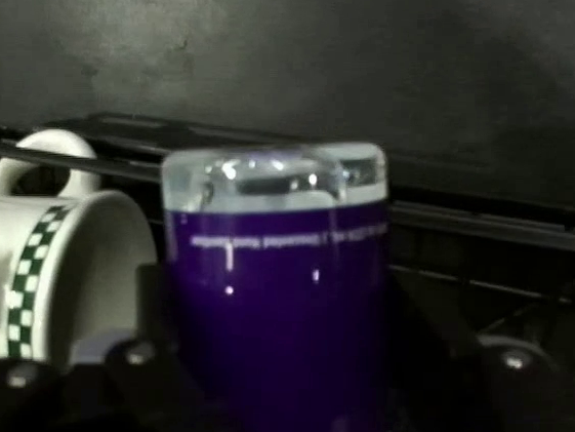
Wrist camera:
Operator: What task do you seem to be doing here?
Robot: Grasping or holding a purple bottle
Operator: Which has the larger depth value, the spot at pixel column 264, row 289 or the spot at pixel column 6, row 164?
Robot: The spot at pixel column 6, row 164.
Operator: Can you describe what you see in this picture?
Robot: An upside-down purple bottle with a clear base is right in front of the gripper, with a white mug with a green checkered band lying on its side to the left, against a dark background with a black rack.
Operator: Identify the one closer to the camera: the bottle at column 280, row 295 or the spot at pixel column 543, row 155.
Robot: The bottle at column 280, row 295.
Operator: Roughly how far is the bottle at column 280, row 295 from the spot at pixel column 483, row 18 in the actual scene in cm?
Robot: 19.1 cm.
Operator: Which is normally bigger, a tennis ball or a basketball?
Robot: A basketball
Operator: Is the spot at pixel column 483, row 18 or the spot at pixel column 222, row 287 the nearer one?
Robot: The spot at pixel column 222, row 287.
